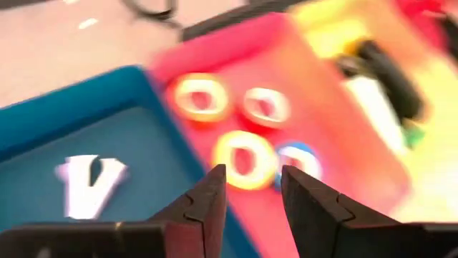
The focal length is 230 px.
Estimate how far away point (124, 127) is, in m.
0.242
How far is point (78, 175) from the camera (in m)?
0.210
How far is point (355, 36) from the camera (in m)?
0.383
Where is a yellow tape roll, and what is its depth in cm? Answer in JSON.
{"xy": [236, 140], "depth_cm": 25.0}
